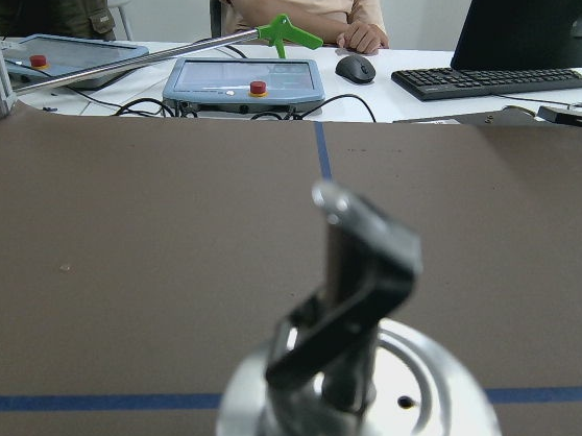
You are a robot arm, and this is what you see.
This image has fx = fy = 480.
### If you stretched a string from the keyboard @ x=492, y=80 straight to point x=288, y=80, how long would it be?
45.2 centimeters

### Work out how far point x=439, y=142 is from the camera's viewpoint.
58.7 centimeters

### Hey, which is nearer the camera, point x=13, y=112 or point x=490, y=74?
point x=13, y=112

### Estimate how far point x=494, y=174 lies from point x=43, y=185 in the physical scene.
46.8 centimeters

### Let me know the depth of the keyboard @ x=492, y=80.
103.3 centimeters

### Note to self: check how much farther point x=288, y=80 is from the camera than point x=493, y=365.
62.3 centimeters

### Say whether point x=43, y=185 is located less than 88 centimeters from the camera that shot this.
yes

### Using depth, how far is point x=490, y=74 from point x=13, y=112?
93.6 centimeters

